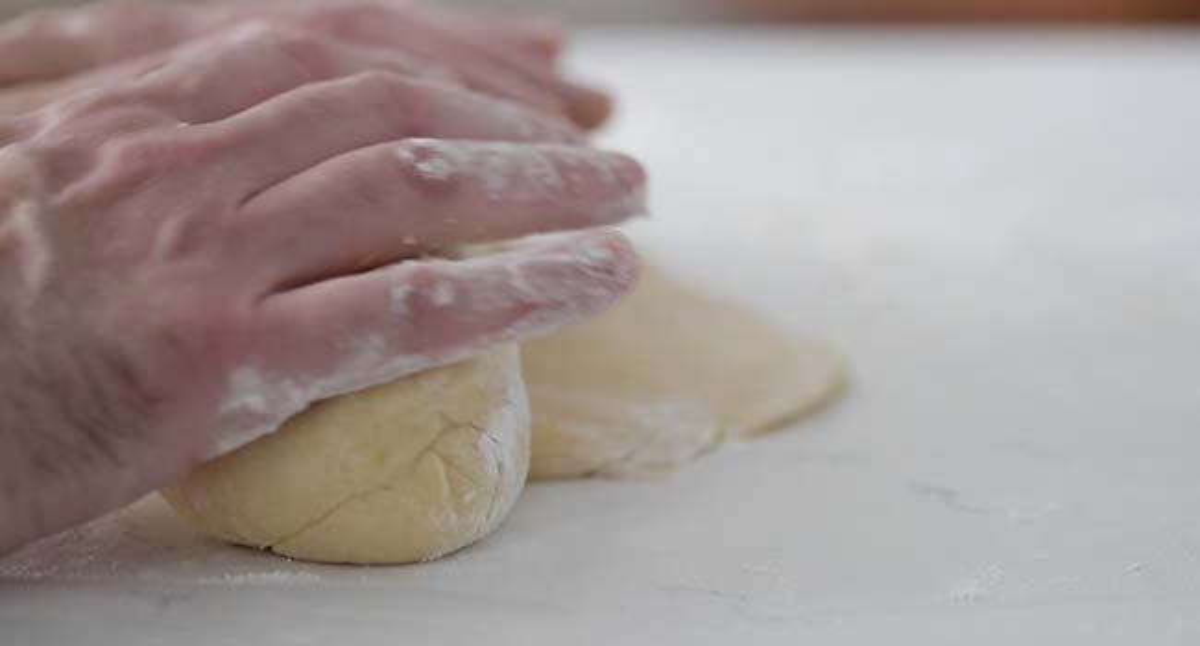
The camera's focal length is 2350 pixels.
[request] For this image, is the ball of dough at [377, 469] less than 0.7 metres away from the camera? Write 1 for yes and 0 for no.
[reply] 1
[request] Tell me the distance between the camera and the point at [802, 543].
[reply] 0.434 metres.
[request] need distance the ball of dough at [377, 469] to the point at [115, 353]
[reply] 0.052 metres.
[request] What is the depth value of the point at [250, 146]?
[reply] 0.431 metres.
[request] How far does the camera sit from the point at [340, 211]?
[reply] 0.425 metres.
[request] Tell me the distance between the camera and the point at [115, 353].
[reply] 0.400 metres.
